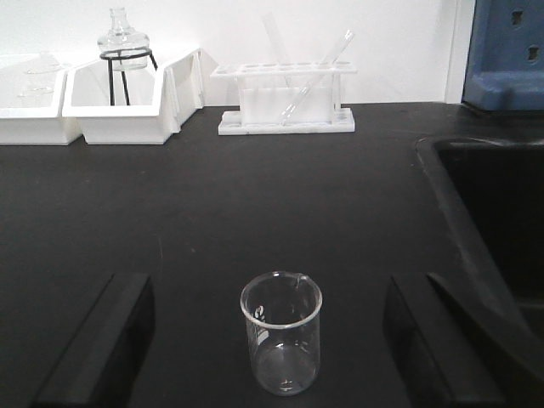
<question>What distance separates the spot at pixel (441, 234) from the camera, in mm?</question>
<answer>403</answer>
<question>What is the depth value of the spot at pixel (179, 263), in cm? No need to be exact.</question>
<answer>39</answer>
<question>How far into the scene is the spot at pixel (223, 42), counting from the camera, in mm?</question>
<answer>780</answer>
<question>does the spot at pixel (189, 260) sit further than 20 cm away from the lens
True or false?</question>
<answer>True.</answer>
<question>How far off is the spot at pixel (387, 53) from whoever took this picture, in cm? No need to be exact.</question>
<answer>75</answer>
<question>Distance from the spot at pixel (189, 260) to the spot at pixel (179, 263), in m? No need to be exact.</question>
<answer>0.01</answer>
